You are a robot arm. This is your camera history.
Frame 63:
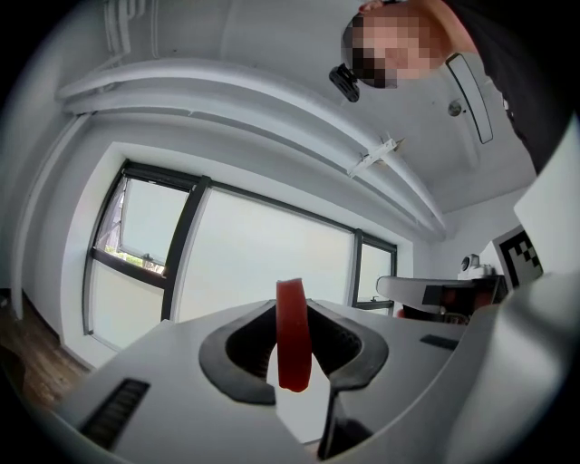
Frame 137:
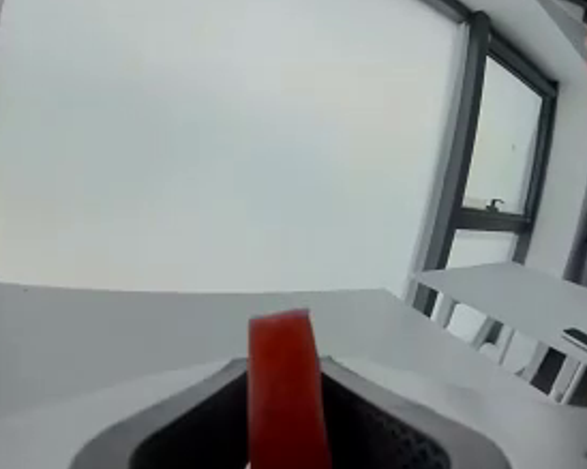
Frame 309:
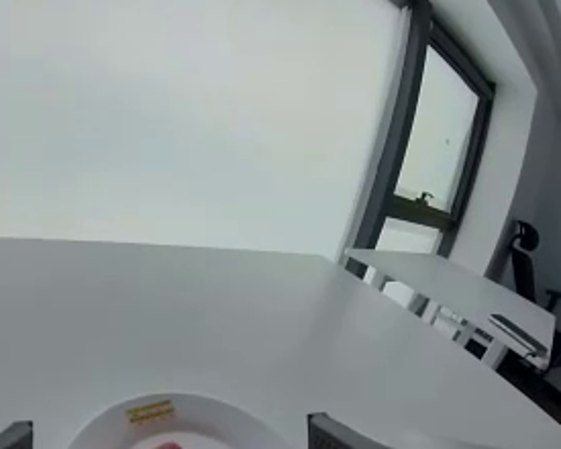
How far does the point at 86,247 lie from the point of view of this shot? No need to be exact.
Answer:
Roughly 412mm.
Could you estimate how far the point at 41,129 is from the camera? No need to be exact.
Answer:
Roughly 614mm.
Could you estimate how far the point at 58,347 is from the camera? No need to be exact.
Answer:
Roughly 206mm.
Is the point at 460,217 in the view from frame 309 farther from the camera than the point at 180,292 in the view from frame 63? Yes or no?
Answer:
Yes.
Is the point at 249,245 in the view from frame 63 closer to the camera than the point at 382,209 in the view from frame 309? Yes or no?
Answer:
Yes.
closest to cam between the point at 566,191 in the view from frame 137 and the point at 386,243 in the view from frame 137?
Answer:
The point at 386,243 in the view from frame 137.
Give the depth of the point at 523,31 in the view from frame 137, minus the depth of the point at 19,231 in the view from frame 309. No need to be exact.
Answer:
487mm.
